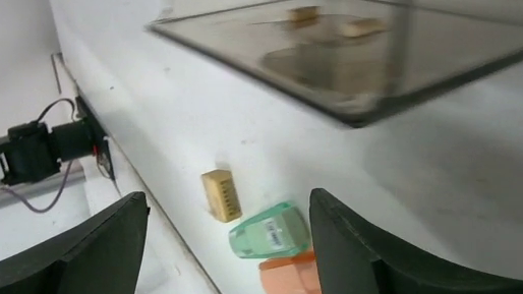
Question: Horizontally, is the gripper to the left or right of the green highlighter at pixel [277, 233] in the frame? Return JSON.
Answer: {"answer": "left"}

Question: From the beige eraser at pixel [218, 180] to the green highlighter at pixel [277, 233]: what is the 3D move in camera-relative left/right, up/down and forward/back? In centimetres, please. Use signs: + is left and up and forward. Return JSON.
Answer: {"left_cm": -3.3, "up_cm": -2.2, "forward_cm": -5.9}

